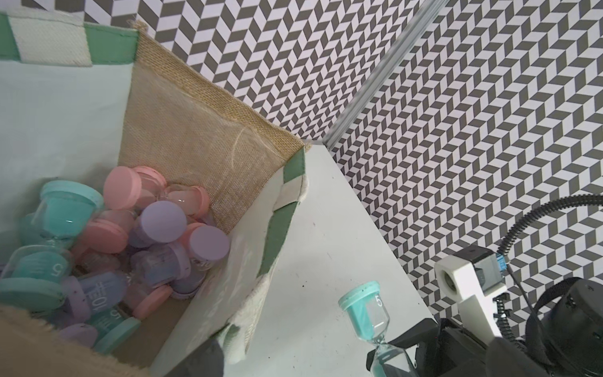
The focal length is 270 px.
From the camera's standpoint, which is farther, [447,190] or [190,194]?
[447,190]

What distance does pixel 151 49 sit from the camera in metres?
0.276

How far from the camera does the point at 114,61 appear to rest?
27.2 cm

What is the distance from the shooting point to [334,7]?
21.26 inches

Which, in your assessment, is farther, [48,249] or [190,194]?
[190,194]

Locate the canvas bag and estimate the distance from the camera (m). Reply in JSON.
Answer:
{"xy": [280, 206], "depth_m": 0.270}

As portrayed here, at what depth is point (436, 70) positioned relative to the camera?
0.643 m

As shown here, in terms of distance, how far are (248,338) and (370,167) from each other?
0.704 metres

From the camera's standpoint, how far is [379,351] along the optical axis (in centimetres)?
23.9

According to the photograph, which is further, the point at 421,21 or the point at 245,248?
the point at 421,21

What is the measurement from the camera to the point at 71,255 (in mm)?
301

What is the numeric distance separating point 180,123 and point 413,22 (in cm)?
64.8

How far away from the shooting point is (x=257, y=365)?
0.388 metres

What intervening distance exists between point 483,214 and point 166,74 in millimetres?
674

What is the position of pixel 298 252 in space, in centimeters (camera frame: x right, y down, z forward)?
(-0.1, 12.2, 55.2)

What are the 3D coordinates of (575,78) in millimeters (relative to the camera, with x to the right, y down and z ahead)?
(535, -203, 458)

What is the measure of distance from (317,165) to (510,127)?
0.486m

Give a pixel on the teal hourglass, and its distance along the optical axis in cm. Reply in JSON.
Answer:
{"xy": [367, 316], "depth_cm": 25.0}

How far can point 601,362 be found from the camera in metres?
0.174
